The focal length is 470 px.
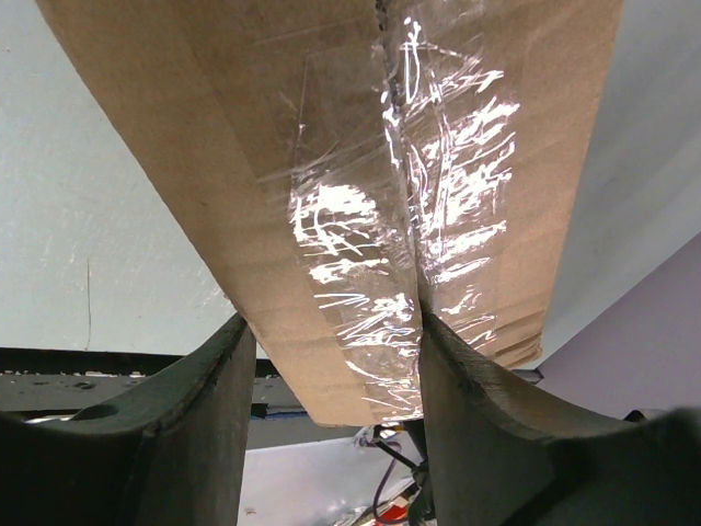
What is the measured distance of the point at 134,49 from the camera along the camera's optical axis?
0.081m

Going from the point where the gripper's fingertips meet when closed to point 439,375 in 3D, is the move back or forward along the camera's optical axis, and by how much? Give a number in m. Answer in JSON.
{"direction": "back", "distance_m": 0.033}

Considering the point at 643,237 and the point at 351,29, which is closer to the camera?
the point at 351,29

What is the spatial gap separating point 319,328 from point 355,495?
76.7 centimetres

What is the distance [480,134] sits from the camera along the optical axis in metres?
0.106

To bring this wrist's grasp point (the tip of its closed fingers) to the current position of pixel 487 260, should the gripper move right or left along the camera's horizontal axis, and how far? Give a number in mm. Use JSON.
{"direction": "right", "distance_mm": 43}

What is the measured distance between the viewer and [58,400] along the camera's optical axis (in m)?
0.301

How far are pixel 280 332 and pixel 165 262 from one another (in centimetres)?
15.0

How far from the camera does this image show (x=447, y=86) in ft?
0.315

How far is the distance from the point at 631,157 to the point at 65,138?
0.423m

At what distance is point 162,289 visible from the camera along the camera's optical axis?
27.6 cm

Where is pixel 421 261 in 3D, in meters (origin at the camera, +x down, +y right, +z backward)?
(0.000, 0.019, -0.126)

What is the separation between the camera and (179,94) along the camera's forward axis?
3.44 inches

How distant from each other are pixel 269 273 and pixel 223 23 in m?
0.060

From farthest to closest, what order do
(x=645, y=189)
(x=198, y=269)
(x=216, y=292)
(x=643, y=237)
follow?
(x=643, y=237) > (x=645, y=189) > (x=216, y=292) > (x=198, y=269)

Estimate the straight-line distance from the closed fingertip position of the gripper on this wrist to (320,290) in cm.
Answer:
2.6

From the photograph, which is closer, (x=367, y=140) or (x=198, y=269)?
(x=367, y=140)

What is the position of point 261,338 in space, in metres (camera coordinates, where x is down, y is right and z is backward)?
(0.022, -0.026, -0.139)

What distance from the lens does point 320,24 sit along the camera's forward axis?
0.082 meters

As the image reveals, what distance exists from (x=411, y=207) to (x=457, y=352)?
35 millimetres

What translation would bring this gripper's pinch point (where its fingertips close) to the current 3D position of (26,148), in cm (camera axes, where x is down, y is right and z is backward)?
(-6.4, -12.7, -3.8)

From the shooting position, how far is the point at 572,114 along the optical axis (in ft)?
0.351

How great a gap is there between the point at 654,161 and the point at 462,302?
15.55 inches

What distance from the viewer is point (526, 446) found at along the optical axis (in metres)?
0.063

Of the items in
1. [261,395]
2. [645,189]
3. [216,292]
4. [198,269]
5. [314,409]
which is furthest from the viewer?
[645,189]

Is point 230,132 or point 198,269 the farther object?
point 198,269

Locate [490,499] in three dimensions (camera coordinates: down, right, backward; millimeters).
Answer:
(40, 24, -79)
